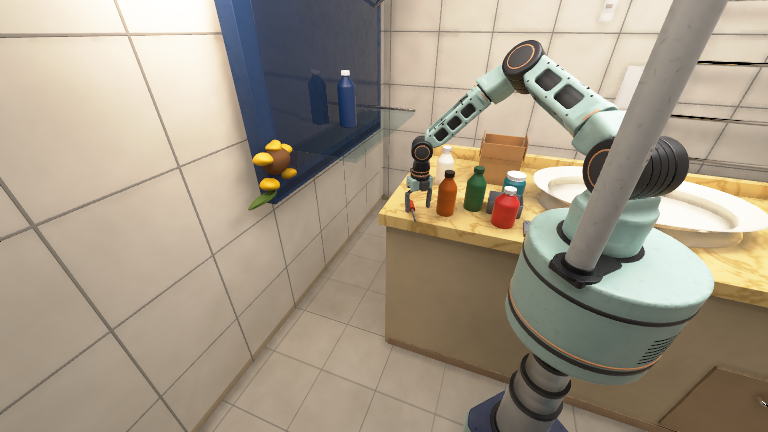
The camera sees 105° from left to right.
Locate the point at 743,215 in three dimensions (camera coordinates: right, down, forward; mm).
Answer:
(1301, -2, 1082)

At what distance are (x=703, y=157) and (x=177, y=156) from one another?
304.7cm

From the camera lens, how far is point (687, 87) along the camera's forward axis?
6.190ft

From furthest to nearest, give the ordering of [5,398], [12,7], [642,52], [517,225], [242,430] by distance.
1. [642,52]
2. [242,430]
3. [517,225]
4. [5,398]
5. [12,7]

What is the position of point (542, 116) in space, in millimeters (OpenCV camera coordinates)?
(1192, -748, 2247)

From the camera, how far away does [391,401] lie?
1425 millimetres

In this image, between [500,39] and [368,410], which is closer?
[368,410]

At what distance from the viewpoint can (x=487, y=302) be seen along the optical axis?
1.288 metres

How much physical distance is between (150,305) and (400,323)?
3.509 ft

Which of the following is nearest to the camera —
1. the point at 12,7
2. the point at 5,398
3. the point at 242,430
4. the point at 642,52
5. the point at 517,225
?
the point at 12,7

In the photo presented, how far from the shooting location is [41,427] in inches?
30.98

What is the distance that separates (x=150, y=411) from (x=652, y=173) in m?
1.628

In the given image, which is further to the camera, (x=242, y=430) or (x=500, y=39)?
(x=500, y=39)

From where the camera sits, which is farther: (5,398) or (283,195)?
(283,195)

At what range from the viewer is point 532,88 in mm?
759

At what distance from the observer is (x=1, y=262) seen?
0.663 m

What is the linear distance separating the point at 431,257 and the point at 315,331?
91.8 centimetres

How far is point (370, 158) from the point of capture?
2589 mm

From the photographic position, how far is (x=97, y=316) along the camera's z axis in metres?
0.860

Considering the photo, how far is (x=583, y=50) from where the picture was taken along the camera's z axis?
197.5 centimetres

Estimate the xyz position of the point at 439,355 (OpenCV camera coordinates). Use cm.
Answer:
(29.3, 73.6, 157.6)

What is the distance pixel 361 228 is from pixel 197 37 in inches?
73.38

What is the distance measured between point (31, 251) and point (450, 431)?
60.97 inches
